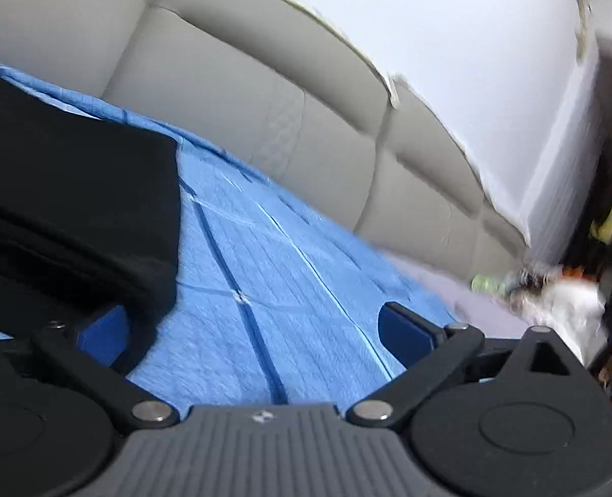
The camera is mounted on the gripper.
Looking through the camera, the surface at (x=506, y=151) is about 158.3 centimetres away.
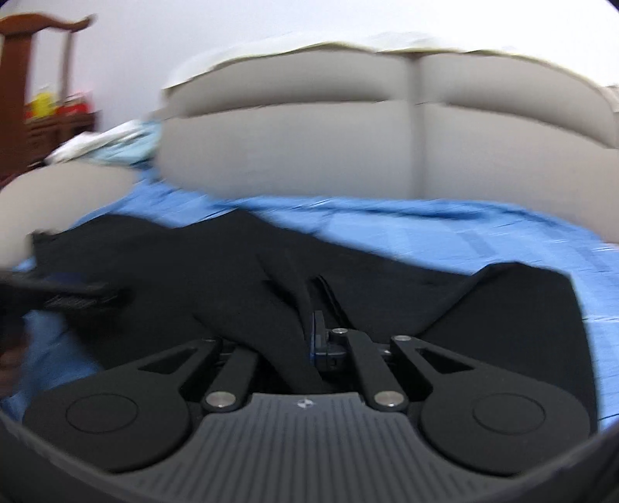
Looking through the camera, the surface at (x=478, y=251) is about 30.0 centimetres away.
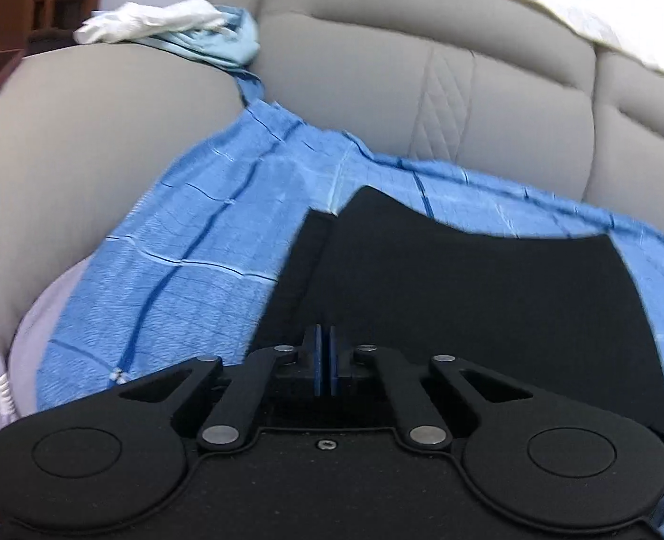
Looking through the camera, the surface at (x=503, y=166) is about 53.7 centimetres away.
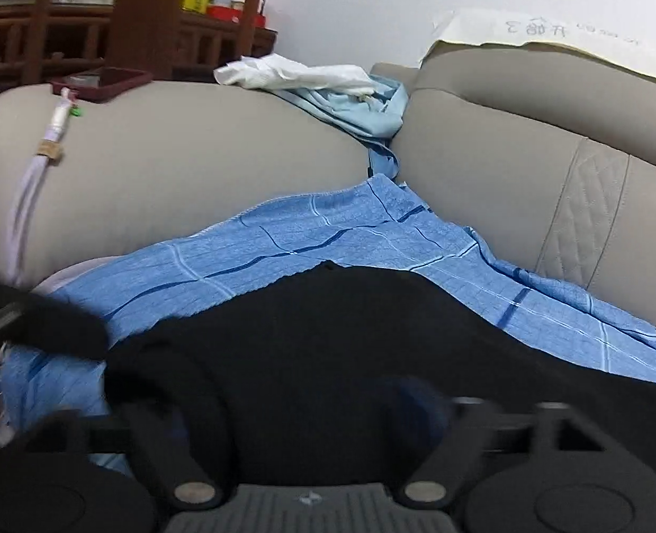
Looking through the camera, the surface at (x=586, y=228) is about 45.0 centimetres away.
